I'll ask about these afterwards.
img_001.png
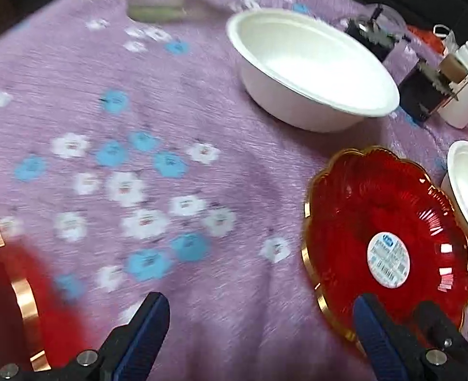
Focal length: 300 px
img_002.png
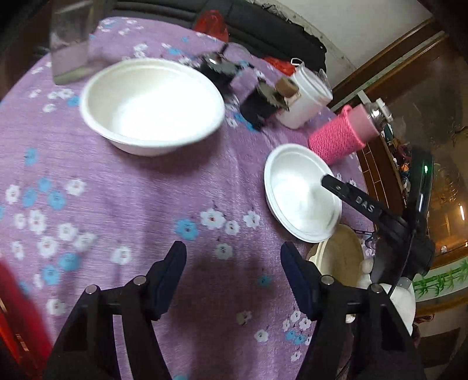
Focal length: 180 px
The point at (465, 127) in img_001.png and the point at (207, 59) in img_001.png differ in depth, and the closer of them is the point at (207, 59) in img_001.png.
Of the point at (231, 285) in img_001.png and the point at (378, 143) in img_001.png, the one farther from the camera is the point at (378, 143) in img_001.png.
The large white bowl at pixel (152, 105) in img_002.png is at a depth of 187 mm.
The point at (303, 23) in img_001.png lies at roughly 258 mm from the camera.
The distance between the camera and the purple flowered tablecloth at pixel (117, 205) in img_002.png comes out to 144 mm.
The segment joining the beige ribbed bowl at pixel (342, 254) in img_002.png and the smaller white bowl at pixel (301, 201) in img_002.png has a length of 124 mm.
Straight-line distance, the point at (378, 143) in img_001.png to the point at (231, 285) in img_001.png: 194 mm.
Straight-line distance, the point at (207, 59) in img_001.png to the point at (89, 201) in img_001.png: 169 mm.
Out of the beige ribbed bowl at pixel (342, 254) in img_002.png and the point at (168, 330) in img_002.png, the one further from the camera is the beige ribbed bowl at pixel (342, 254) in img_002.png.
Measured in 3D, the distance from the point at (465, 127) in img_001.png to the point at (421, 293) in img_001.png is 315 mm.
